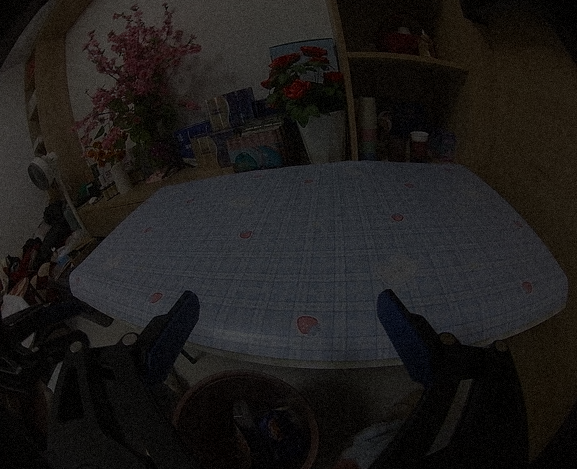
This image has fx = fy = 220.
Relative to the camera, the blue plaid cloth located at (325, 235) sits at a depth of 15.3 inches.
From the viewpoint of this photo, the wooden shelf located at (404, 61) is 18.6 inches away.
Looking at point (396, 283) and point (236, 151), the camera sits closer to point (396, 283).
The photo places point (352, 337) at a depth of 9.0 inches.
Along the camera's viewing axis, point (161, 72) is 31.4 inches out.
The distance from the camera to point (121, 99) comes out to 29.1 inches.
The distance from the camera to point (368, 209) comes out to 17.1 inches.
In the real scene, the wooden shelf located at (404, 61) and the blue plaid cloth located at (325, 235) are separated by 24.4 inches, point to point.
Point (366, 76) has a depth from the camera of 29.3 inches.
